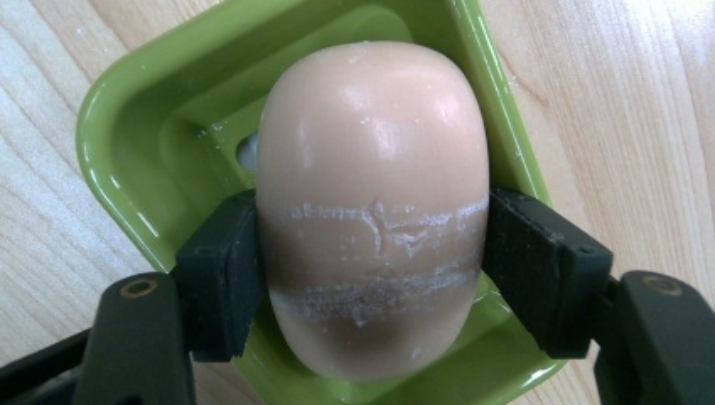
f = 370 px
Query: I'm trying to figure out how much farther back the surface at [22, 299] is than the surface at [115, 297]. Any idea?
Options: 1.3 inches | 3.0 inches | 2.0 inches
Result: 2.0 inches
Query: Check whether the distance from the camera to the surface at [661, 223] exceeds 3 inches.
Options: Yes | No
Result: Yes
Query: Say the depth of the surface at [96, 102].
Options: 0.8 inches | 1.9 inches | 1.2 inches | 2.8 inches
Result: 2.8 inches
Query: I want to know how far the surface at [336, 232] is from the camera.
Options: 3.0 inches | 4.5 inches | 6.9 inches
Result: 3.0 inches
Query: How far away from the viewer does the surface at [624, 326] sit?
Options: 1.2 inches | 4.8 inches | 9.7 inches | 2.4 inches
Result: 2.4 inches
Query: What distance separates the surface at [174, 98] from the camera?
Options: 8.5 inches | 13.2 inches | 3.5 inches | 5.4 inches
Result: 3.5 inches
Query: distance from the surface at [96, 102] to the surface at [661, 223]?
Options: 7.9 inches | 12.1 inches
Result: 7.9 inches
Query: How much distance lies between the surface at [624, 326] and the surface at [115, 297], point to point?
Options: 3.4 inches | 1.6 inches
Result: 3.4 inches
